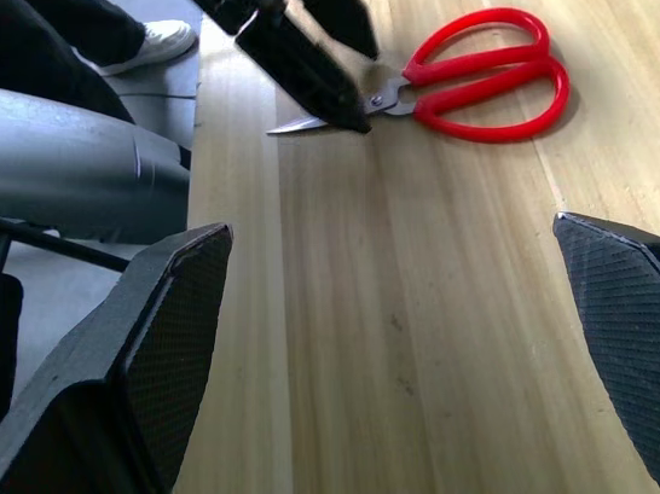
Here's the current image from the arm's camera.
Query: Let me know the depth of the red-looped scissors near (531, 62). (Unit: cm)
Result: 26.0
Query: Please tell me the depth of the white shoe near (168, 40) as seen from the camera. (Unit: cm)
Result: 131.4
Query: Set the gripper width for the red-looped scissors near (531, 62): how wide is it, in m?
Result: 0.088
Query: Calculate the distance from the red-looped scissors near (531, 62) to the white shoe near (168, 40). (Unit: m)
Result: 1.270
